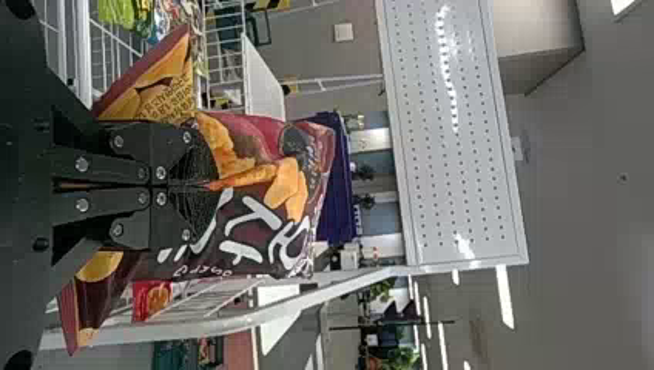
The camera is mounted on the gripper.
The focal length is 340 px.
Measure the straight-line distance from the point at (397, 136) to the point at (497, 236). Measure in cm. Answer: 22.9 cm
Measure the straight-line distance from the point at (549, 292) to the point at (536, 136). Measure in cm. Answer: 132.9 cm
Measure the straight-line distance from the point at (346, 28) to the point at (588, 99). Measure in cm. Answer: 166.1 cm
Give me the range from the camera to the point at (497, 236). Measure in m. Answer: 0.536 m
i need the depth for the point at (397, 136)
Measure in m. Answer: 0.567 m
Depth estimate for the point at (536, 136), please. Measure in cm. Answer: 281.7 cm
